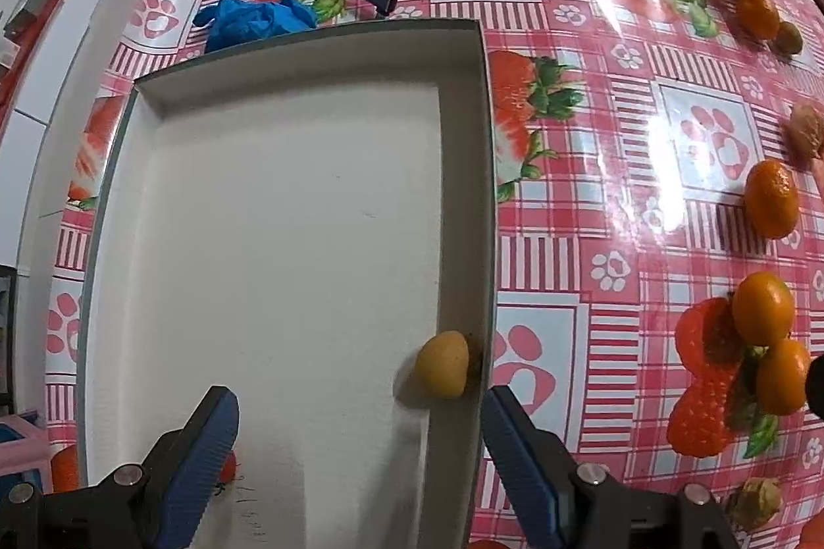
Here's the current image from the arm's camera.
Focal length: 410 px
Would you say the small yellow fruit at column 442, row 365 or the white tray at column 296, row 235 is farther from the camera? That's the white tray.
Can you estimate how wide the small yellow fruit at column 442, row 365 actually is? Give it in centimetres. 2.3 centimetres, roughly.
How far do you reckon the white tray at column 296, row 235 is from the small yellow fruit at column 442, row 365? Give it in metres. It's about 0.102 metres.
